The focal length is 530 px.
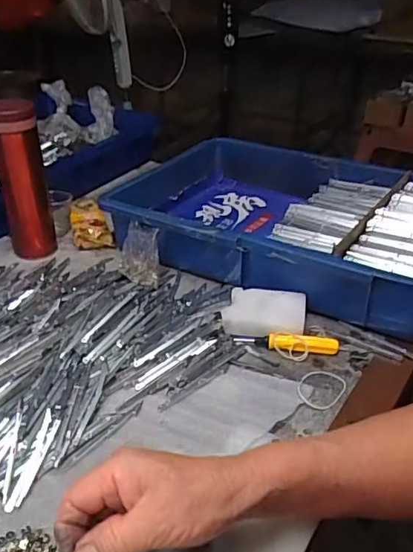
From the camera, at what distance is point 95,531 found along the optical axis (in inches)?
10.64

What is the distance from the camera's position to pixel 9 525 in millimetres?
358

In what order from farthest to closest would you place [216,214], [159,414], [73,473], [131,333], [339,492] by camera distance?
[216,214], [131,333], [159,414], [73,473], [339,492]

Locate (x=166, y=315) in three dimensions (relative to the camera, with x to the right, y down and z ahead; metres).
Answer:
(-0.041, 0.042, 0.547)

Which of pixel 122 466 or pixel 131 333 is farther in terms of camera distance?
pixel 131 333

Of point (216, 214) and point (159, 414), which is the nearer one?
point (159, 414)

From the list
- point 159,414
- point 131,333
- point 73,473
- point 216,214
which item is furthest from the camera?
point 216,214

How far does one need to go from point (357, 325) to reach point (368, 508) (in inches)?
9.82

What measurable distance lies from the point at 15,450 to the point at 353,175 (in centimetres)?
54.5

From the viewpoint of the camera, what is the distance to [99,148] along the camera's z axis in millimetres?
837

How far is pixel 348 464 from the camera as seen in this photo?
0.310 m

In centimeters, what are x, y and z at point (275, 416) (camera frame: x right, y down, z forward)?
(5.9, 12.1, 44.1)

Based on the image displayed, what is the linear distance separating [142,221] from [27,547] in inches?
15.34

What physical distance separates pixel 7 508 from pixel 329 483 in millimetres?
236

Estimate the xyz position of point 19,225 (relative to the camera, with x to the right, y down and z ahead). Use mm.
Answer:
(-240, -63, 685)

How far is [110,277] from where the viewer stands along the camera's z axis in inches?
25.13

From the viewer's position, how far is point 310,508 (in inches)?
12.40

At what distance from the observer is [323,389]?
1.567 feet

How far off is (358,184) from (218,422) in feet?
1.382

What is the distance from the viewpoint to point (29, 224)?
68.6cm

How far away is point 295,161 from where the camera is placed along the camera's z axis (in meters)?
0.790

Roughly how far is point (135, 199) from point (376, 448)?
49.6cm
